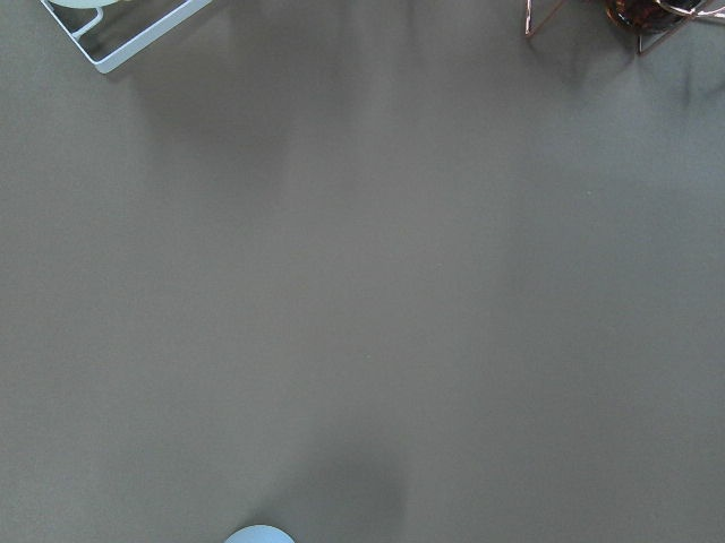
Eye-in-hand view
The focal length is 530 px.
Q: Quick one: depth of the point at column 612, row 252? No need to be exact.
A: Around 39 cm.
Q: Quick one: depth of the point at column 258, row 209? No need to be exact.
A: Around 36 cm.
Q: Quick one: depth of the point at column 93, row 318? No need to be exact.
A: Around 34 cm.
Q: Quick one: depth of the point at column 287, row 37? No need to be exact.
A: Around 37 cm.
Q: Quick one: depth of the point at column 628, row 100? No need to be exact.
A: Around 40 cm.
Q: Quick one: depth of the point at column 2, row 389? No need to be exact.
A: Around 33 cm.
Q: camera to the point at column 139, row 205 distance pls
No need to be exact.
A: Around 35 cm.
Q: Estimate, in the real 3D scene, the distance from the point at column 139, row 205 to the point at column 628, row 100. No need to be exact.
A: Around 36 cm.
